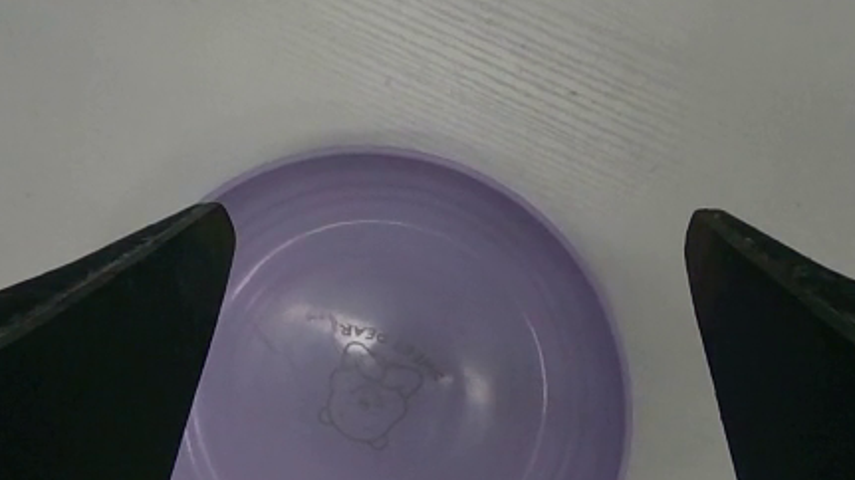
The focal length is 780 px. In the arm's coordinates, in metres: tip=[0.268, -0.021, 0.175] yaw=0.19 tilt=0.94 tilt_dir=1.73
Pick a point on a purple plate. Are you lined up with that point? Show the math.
Purple plate: at (409, 419)
Going straight down, the gripper lands at: (456, 199)
Gap right in the picture: about -0.018 m
Gap up in the picture: about -0.087 m
Picture right, in the arm's axes = (cos(yaw), sin(yaw)) = (cos(0.19), sin(0.19)) = (0.982, 0.189)
Picture up, in the arm's axes = (-sin(yaw), cos(yaw)) = (-0.189, 0.982)
Move = gap right * picture right + gap up * picture up = -0.018 * (0.982, 0.189) + (-0.087) * (-0.189, 0.982) = (-0.001, -0.089) m
Target = tip + move = (0.268, -0.021) + (-0.001, -0.089) = (0.267, -0.110) m
Distance to move = sqrt((-0.001)^2 + (-0.089)^2) = 0.089 m
Lined up (within 0.02 m)? 0.089 >= 0.02, so no
